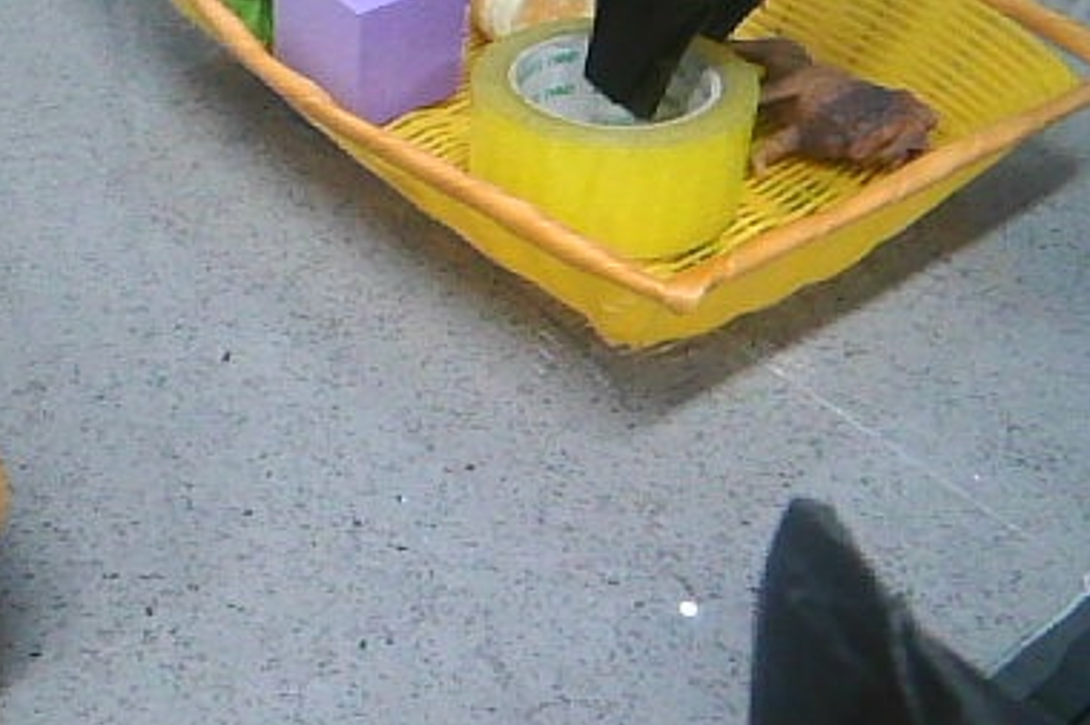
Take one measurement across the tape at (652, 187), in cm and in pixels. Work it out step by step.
True size ≈ 10.4 cm
Edges: (472, 116), (747, 161)
Apparent size = √((747 − 472)² + (161 − 116)²) = 279 px
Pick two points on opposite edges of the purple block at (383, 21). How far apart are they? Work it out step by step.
True size ≈ 8.1 cm
Edges: (276, 21), (466, 21)
Apparent size = 466 − 276 = 190 px
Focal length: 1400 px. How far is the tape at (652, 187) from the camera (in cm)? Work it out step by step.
Depth = focal length × true size ÷ apparent size = 1400 × 10.4 ÷ 279 = 52.2 cm
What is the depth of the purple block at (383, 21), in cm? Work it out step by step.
Depth = focal length × true size ÷ apparent size = 1400 × 8.1 ÷ 190 = 59.7 cm
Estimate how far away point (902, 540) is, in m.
0.43
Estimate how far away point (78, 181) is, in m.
0.58
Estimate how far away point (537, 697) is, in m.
0.38
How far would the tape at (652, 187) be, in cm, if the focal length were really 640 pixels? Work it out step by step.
Depth = focal length × true size ÷ apparent size = 640 × 10.4 ÷ 279 = 23.9 cm
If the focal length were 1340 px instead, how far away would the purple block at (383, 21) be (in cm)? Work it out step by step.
Depth = focal length × true size ÷ apparent size = 1340 × 8.1 ÷ 190 = 57.1 cm
